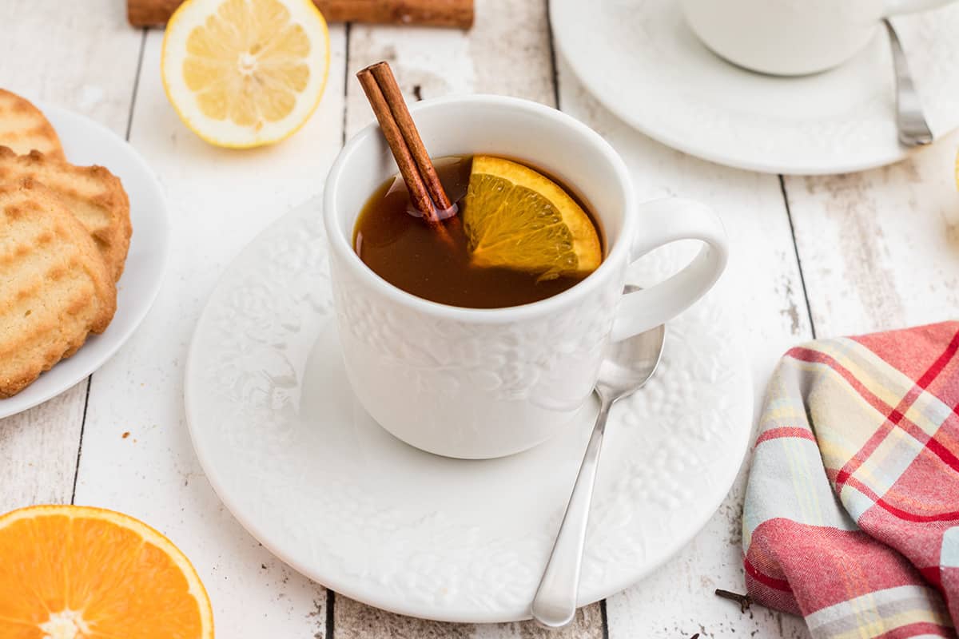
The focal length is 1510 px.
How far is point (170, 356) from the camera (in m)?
0.49
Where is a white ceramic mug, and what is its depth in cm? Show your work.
Pixel: (502, 346)
Opposite edges: (360, 400), (631, 185)
Span in the image = sqrt((631 - 360)^2 + (400 - 185)^2) = 346 px
True span ≈ 9.2 cm
Distance = focal length * true span / span in the image = 1510 * 9.2 / 346 = 40.2 cm
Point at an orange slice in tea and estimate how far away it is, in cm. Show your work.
Pixel: (527, 222)
Opposite edges: (469, 186), (598, 265)
Span in the image = sqrt((598 - 469)^2 + (265 - 186)^2) = 151 px
True span ≈ 4.2 cm
Distance = focal length * true span / span in the image = 1510 * 4.2 / 151 = 42.0 cm
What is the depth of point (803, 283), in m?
0.53
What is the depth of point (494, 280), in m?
0.41
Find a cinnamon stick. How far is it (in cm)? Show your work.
Pixel: (397, 147)
Opposite edges: (363, 70), (431, 221)
Span in the image = sqrt((431 - 363)^2 + (221 - 70)^2) = 166 px
True span ≈ 4.5 cm
Distance = focal length * true span / span in the image = 1510 * 4.5 / 166 = 40.9 cm
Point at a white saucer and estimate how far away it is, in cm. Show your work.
Pixel: (431, 498)
Opposite edges: (189, 406), (718, 502)
Span in the image = sqrt((718 - 189)^2 + (502 - 406)^2) = 538 px
True span ≈ 15.4 cm
Distance = focal length * true span / span in the image = 1510 * 15.4 / 538 = 43.2 cm
